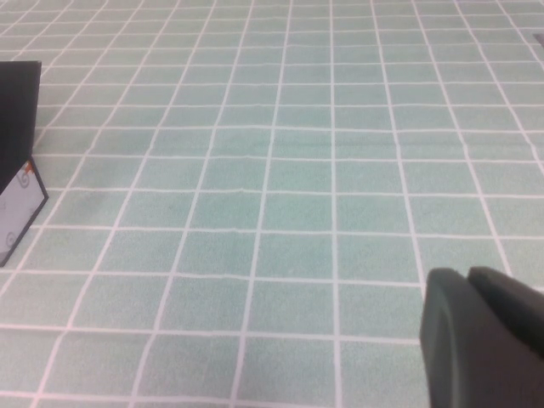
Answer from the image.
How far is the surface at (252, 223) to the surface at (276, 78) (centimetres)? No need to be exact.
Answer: 20
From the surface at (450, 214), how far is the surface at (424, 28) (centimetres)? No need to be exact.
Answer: 31
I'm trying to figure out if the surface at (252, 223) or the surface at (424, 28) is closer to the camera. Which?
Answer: surface at (252, 223)
